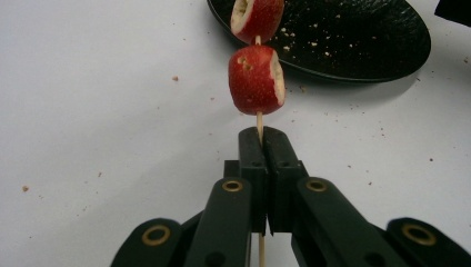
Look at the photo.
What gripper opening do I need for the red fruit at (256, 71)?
approximately 21 millimeters
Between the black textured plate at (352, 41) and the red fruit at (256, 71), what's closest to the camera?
the red fruit
